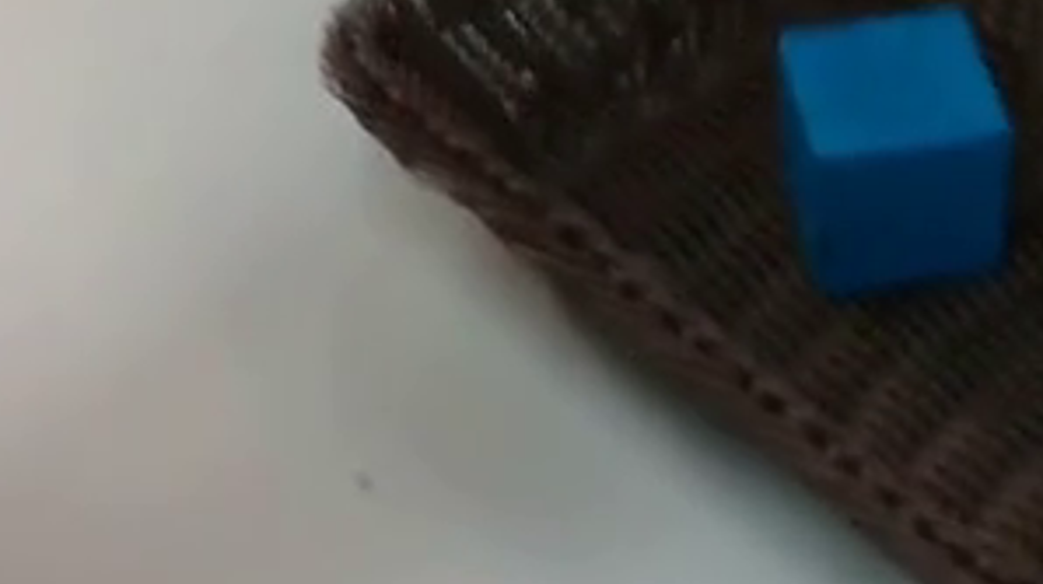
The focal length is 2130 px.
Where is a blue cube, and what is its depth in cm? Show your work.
Pixel: (894, 145)
Opposite edges: (883, 17), (914, 284)
Span in the image = sqrt((914 - 883)**2 + (284 - 17)**2) = 269 px
Physical span ~ 6.9 cm
Distance = focal length * physical span / span in the image = 2130 * 6.9 / 269 = 54.6 cm
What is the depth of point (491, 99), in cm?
58.7
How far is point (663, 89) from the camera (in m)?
0.610
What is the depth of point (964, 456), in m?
0.509
